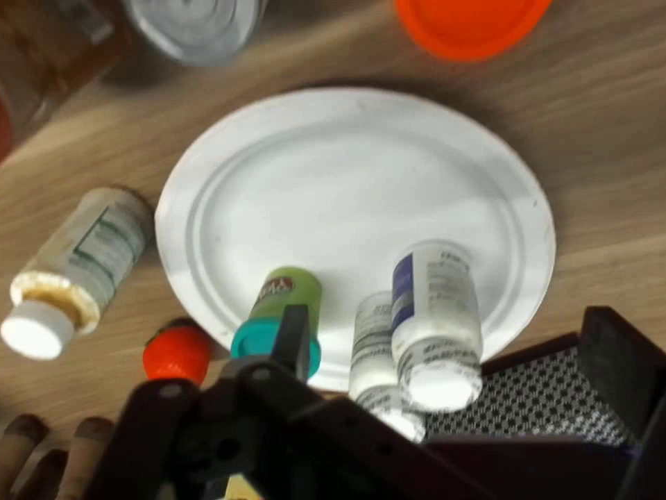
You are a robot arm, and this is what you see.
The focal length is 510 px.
> How far away does the bright red-orange plushie seen at column 177, row 353 sit from the point where this was shot?
(1) 66.9 centimeters (2) 33.4 centimeters (3) 134.0 centimeters (4) 16.6 centimeters
(2) 33.4 centimeters
> i need the depth for pixel column 345, row 447
(1) 15.7 centimeters (2) 8.4 centimeters
(2) 8.4 centimeters
> What distance separates pixel column 538, row 191 from the camera?
(1) 6.1 centimeters (2) 15.1 centimeters (3) 24.0 centimeters (4) 9.6 centimeters
(3) 24.0 centimeters
